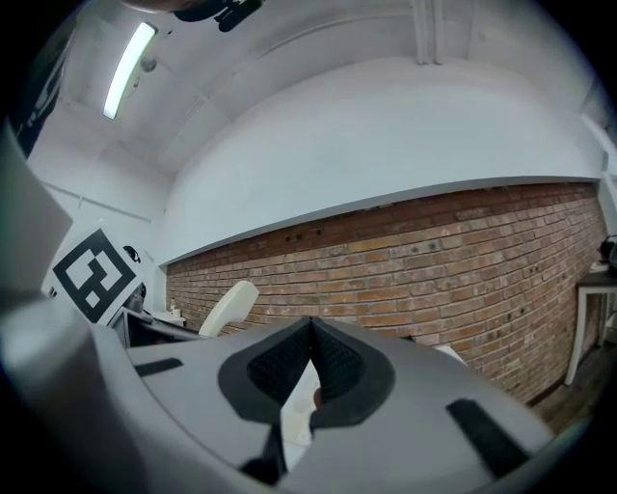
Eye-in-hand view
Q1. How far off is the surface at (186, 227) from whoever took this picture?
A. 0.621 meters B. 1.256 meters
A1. B.

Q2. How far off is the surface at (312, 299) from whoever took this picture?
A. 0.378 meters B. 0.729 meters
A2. B.

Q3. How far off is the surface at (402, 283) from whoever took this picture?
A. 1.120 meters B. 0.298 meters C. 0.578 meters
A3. C.

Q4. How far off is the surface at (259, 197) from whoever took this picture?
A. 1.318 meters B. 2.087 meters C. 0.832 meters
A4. C.

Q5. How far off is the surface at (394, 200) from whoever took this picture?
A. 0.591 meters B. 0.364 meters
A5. A.

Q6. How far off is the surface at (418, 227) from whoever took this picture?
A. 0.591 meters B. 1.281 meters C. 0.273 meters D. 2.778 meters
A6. A.

